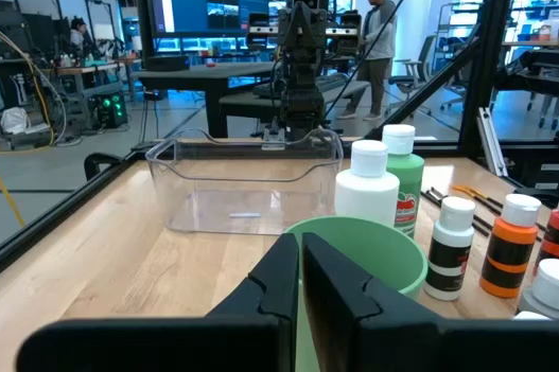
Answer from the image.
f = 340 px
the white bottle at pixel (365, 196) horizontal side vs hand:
right
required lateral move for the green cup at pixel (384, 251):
right
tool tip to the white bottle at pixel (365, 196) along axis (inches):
6
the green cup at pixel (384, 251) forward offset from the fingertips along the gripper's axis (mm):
98
